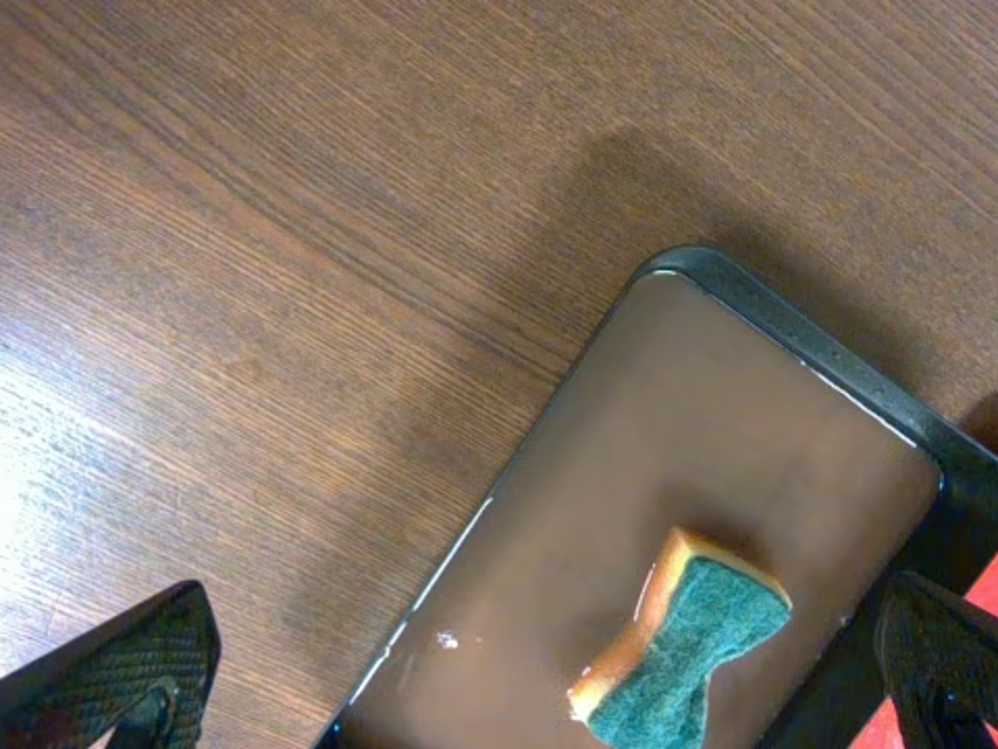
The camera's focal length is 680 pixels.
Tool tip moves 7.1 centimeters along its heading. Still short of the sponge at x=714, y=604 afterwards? yes
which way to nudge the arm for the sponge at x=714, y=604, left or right right
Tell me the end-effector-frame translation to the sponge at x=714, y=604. right by 6.7 centimeters, down by 13.3 centimeters and forward by 13.6 centimeters
